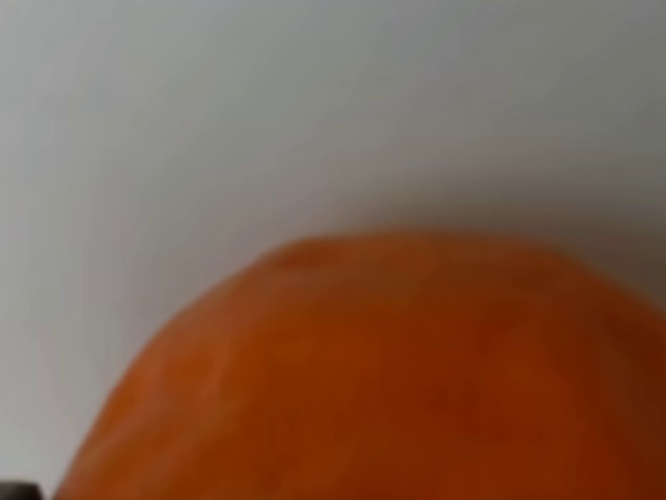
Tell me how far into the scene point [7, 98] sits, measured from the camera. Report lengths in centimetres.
13.5 centimetres
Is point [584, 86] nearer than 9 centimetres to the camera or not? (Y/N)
N
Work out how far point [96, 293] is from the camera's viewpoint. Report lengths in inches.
5.5 inches
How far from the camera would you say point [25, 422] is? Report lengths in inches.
5.7 inches
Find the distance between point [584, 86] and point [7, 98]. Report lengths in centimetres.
6.1 centimetres
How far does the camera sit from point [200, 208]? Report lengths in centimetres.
13.8 centimetres
